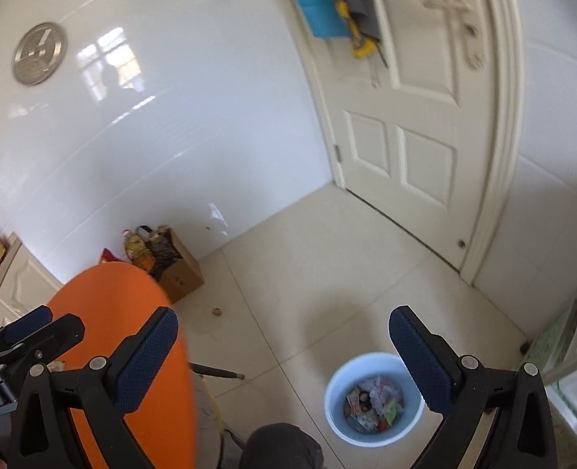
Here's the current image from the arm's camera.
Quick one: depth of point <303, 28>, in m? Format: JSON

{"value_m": 0.878}

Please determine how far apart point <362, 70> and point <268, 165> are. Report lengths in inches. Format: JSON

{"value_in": 28.8}

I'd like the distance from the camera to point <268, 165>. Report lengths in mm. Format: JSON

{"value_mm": 1361}

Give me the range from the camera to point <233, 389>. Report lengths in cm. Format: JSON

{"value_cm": 86.7}

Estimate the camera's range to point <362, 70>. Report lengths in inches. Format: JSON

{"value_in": 31.3}

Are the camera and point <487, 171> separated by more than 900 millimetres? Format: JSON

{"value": false}

